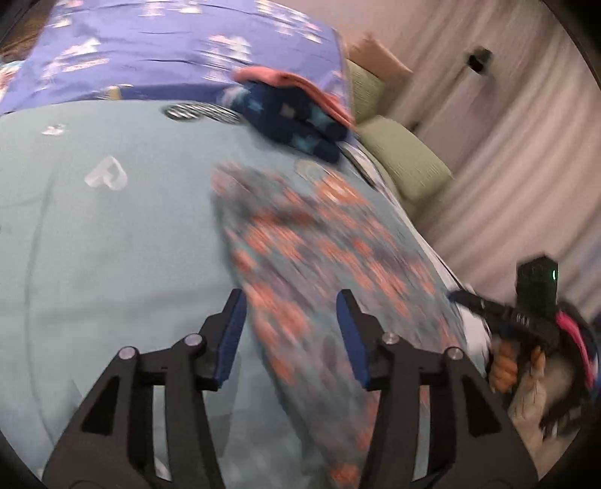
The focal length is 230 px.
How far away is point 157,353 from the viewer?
68 millimetres

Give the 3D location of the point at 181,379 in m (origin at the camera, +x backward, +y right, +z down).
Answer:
(-0.055, -0.033, 0.043)

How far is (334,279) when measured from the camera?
0.20 m

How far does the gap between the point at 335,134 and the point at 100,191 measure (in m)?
0.37

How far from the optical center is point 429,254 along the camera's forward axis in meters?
0.57

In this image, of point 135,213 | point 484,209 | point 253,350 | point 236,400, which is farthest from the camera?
point 484,209

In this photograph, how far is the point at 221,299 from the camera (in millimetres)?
149

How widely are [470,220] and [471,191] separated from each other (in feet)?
0.50

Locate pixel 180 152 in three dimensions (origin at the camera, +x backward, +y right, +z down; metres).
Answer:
(-0.230, -0.125, -0.096)

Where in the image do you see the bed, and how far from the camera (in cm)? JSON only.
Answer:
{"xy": [94, 244], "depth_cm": 12.5}

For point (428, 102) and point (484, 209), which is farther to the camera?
point (428, 102)

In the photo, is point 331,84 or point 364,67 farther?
point 364,67

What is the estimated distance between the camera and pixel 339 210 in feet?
0.95

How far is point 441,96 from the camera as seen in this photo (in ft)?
3.10

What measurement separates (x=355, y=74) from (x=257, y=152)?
43.83 inches

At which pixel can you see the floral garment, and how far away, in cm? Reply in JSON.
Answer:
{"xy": [323, 256], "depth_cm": 21.6}

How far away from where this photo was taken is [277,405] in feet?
0.37

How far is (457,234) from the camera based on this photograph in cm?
100.3

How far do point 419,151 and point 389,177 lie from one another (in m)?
0.23
